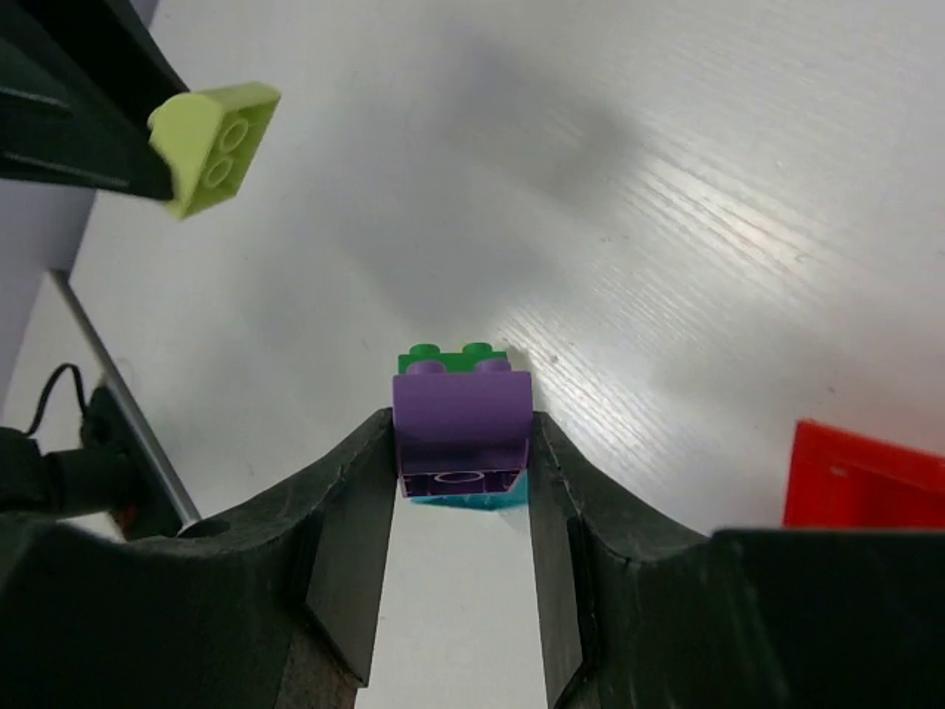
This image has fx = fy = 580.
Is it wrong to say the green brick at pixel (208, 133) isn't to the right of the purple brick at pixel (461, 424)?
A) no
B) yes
A
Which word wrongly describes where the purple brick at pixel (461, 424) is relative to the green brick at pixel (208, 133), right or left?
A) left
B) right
A
